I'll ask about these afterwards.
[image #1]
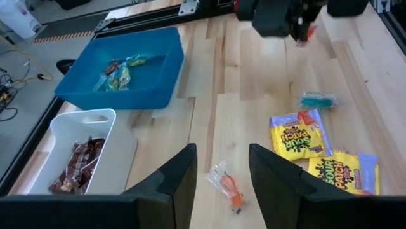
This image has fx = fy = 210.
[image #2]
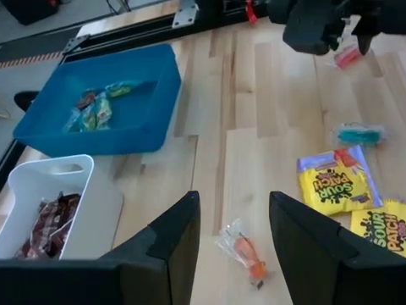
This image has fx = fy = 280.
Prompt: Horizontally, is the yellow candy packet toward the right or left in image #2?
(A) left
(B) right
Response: (B) right

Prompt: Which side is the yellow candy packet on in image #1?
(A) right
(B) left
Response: (A) right

